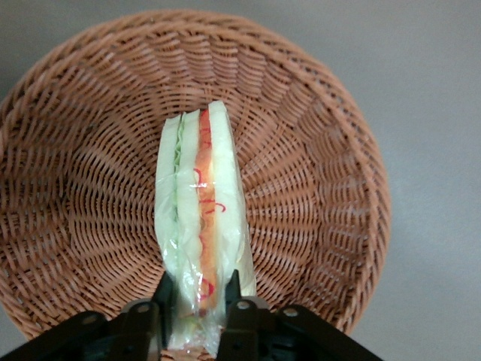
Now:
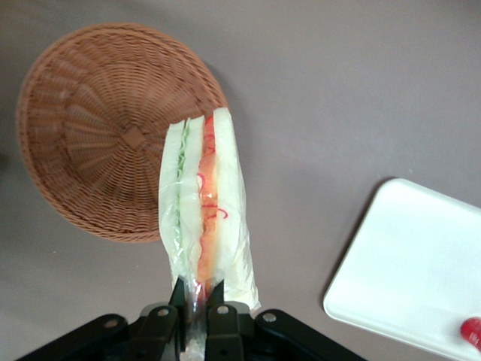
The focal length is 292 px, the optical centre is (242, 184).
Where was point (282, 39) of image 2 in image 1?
[458, 80]
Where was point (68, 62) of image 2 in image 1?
[96, 75]
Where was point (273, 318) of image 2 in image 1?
on the gripper
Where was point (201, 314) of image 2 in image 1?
moved
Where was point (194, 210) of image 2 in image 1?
moved
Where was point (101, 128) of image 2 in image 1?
[134, 192]
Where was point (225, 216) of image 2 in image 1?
moved
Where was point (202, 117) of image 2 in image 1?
moved
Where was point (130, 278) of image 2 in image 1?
out of view
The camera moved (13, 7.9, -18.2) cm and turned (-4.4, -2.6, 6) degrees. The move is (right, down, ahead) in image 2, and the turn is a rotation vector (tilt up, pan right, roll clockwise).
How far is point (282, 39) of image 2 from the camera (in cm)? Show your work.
In image 1: (458, 80)
Lens distortion: small
With the camera's turn undone = (458, 80) rotated by (4.4, 2.6, -6) degrees = (473, 25)
Disparity in x = 473 - 282 = 191 px
Pixels from centre = 473 - 242 = 231 px
Depth = (focal length * move right - pixels from centre * move ahead) / disparity = (292 * 13 - 231 * (-18.2)) / 191 = (3796 - (-4204.2)) / 191 = 8000.2 / 191 = 41.9 cm
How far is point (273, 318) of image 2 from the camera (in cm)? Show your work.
In image 1: it moves with the camera, so can't triangulate
Depth by eye ≈ 10.6 cm
